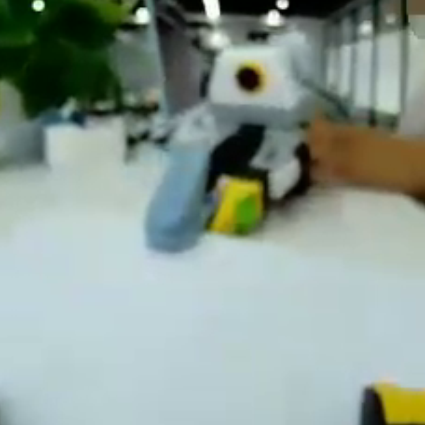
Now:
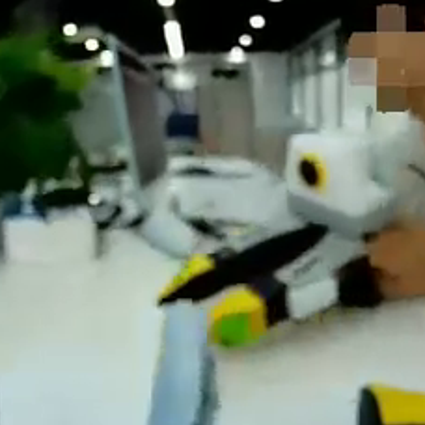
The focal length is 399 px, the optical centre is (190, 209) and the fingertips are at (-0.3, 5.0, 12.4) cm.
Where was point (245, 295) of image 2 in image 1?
[233, 183]
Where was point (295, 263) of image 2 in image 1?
[261, 152]
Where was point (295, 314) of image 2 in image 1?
[276, 193]
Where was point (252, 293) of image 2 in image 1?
[240, 181]
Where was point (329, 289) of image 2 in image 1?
[295, 168]
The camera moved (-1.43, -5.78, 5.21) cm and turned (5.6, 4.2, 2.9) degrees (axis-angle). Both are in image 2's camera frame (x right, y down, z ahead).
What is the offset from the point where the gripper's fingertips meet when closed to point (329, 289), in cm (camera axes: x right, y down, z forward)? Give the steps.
In image 1: (295, 168)
Lens distortion: too large to triangulate
Depth: about 24.5 cm
Right of the camera: about 9.0 cm
Down from the camera: about 5.3 cm
Offset = (right, down, depth) - fingertips = (9.0, 5.3, 24.5) - (-0.3, 5.0, 12.4) = (9.3, 0.3, 12.1) cm
Between the fingers? no
